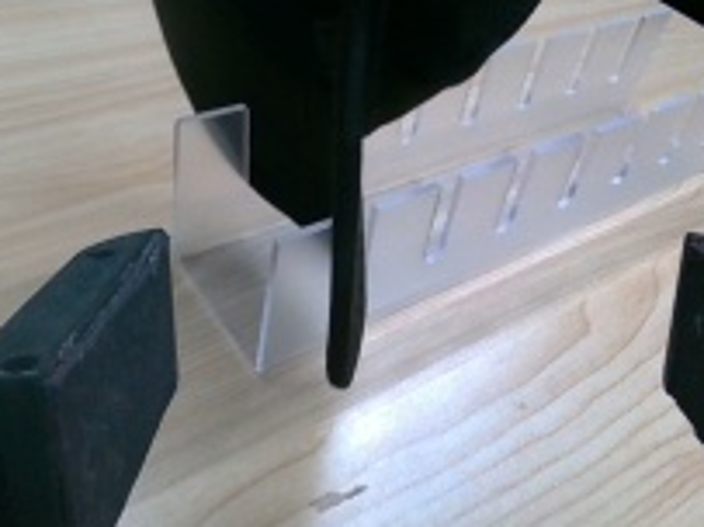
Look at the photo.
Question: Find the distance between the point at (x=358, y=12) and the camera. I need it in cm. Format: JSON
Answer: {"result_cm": 12.3}

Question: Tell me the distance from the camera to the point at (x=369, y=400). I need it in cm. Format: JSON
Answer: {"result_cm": 26.9}

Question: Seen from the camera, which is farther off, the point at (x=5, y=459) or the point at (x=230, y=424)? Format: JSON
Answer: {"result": "point at (x=230, y=424)"}

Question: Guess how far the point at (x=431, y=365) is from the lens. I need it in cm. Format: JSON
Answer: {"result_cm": 28.5}

